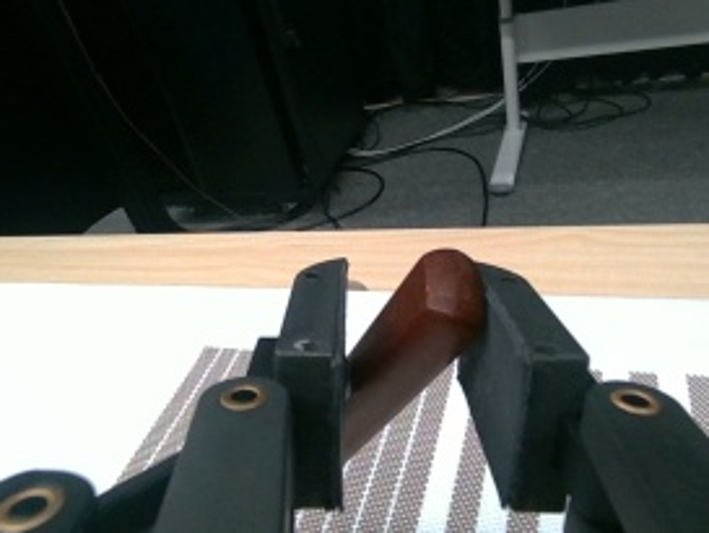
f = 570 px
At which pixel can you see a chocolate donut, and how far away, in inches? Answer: No chocolate donut visible
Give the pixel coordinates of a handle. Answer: (424,326)
